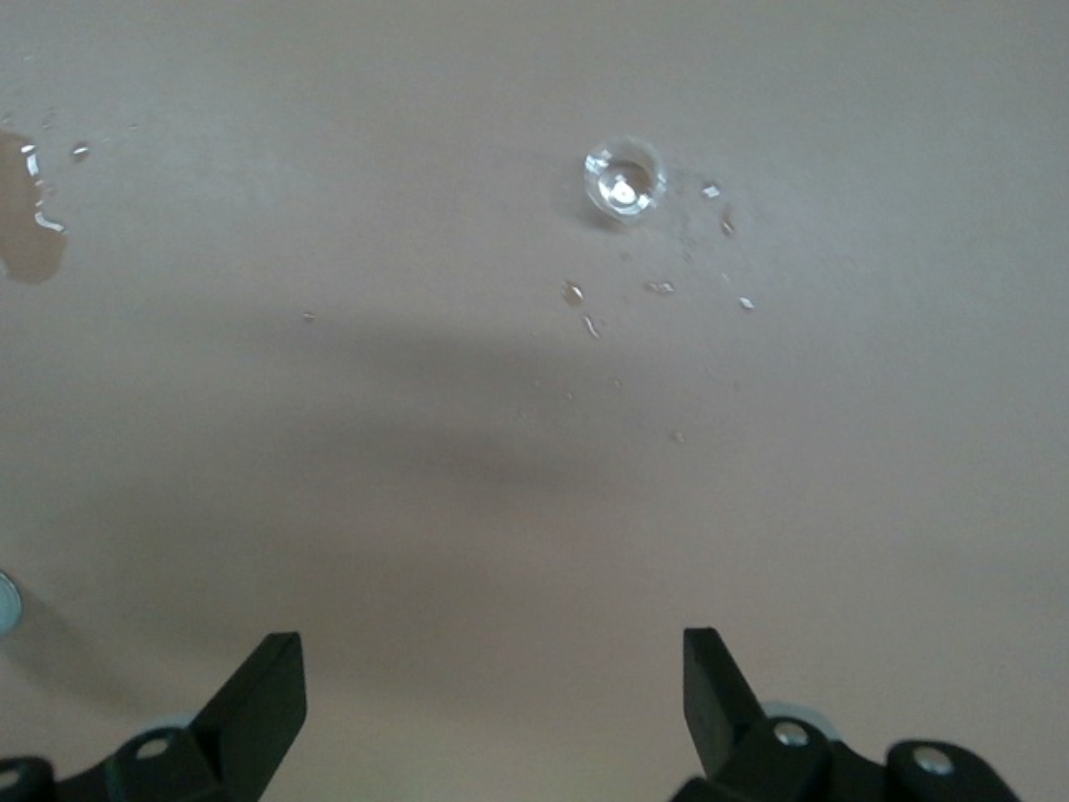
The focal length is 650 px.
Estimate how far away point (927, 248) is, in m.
0.45
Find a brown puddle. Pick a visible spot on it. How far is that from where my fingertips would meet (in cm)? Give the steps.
Where the fingertips would meet: at (495, 639), depth ≈ 16.4 cm
Brown puddle: at (27, 233), depth ≈ 54.8 cm
Ahead = object depth - fingertip depth = 54.8 - 16.4 = 38.4 cm
Right of the fingertips ≈ -42.6 cm
Down from the fingertips ≈ -20.6 cm
Total distance = √(ahead² + right² + down²) = √(38.4² + (-42.6)² + (-20.6)²) = 60.9 cm
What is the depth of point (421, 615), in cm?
56.4
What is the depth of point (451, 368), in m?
0.52
